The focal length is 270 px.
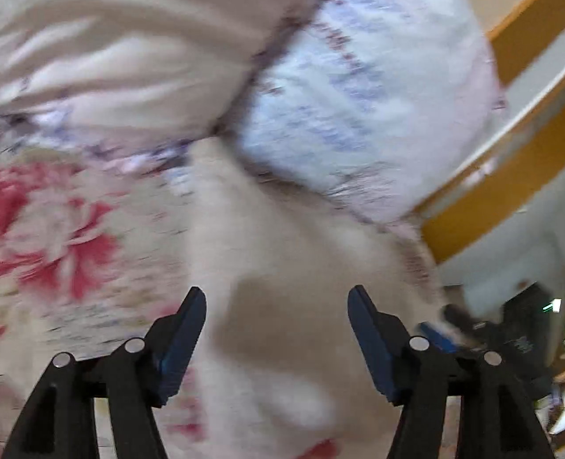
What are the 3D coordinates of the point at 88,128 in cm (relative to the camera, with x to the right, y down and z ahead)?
(-14.1, -7.3, 15.0)

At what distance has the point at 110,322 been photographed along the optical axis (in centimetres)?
13.6

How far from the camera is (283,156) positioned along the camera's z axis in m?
0.29

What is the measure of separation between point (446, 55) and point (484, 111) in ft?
0.54

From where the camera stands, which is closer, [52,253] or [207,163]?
[52,253]

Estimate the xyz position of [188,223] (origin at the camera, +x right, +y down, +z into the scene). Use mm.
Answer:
(-79, -5, 217)

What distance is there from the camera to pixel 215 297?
0.19m

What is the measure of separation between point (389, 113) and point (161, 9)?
256 mm

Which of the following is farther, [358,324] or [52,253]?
[52,253]

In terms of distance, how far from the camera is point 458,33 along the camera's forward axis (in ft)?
0.71

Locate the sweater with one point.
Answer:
(280, 290)

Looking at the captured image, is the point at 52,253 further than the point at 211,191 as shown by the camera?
No

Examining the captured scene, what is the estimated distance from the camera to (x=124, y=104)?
0.506 feet

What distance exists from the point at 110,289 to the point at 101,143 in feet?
0.35

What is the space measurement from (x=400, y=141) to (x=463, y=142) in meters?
0.15

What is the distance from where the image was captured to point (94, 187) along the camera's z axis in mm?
168

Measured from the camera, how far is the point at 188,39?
154mm

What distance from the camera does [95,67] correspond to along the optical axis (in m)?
0.12
